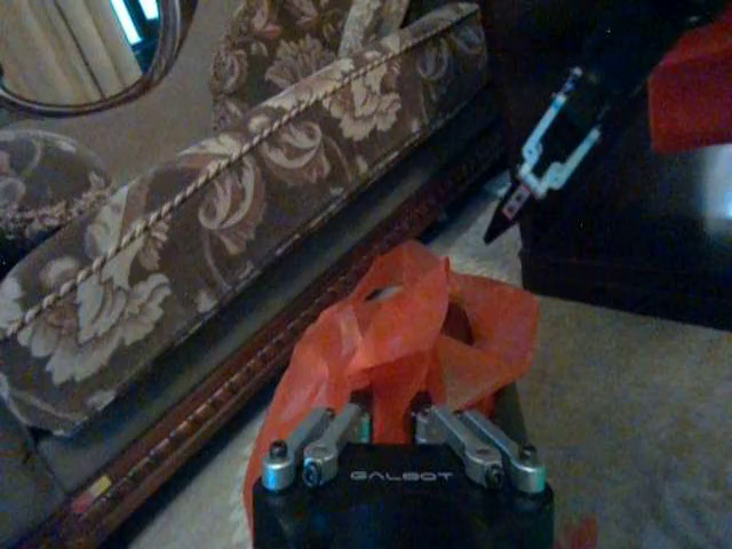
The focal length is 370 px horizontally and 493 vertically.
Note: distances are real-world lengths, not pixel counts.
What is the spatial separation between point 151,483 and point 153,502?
0.154m

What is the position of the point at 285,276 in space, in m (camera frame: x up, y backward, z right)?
(0.004, -0.854, -0.198)

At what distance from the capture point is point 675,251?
0.581 m

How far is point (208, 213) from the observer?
2.214 feet

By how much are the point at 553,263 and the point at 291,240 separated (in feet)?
1.739

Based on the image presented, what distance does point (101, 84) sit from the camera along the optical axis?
1.741 metres

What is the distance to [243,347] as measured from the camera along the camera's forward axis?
807 millimetres

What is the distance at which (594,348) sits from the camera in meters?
0.637

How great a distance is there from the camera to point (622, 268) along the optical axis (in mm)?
650

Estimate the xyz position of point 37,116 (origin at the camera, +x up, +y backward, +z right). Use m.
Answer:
(0.412, -1.254, -1.133)

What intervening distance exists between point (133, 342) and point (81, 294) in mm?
90

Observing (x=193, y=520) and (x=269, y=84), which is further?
(x=269, y=84)

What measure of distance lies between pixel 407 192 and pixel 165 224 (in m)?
0.619

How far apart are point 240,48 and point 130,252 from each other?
95.0 cm

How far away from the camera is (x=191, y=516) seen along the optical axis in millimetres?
750

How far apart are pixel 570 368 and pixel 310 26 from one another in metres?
1.343

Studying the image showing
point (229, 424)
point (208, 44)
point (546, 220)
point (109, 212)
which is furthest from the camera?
point (208, 44)

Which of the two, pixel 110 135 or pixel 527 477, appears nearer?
pixel 527 477

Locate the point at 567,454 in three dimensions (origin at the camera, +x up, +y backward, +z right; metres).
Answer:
(-0.187, -0.525, 0.277)

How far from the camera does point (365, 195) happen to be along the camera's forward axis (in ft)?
3.153

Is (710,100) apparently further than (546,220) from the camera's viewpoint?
No

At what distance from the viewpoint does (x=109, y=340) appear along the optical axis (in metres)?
0.589

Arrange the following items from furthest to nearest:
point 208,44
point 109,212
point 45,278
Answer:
point 208,44
point 109,212
point 45,278
